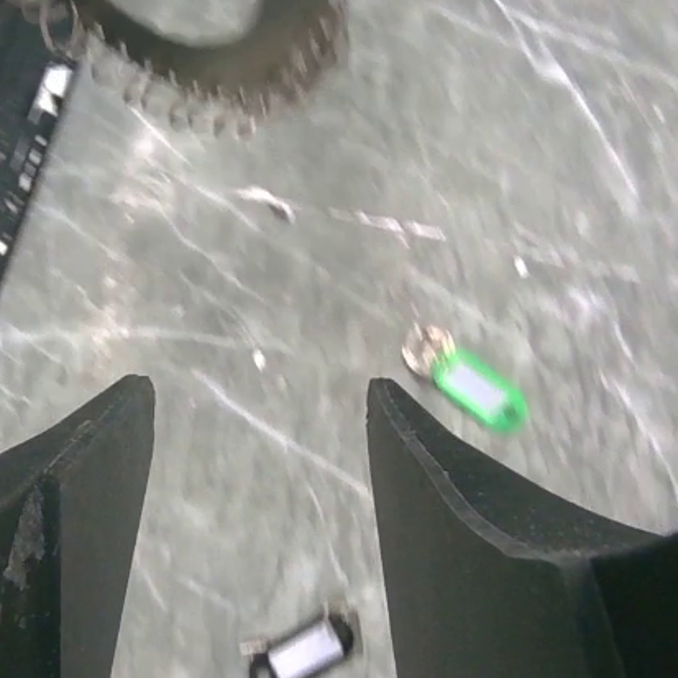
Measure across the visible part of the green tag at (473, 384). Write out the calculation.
Real size ≈ 5.0 cm
Opposite edges: (438, 357), (521, 423)
Size in the image = sqrt((521 - 438)^2 + (423 - 357)^2) = 106 px
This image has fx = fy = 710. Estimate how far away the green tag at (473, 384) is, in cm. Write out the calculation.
Distance from the camera = focal length * real size / size in the image = 710 * 5.0 / 106 = 33.5 cm
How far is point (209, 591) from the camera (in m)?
0.317
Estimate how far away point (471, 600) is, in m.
0.067
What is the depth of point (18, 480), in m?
0.091
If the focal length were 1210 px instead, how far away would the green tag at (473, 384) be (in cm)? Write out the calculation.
Distance from the camera = focal length * real size / size in the image = 1210 * 5.0 / 106 = 57.1 cm
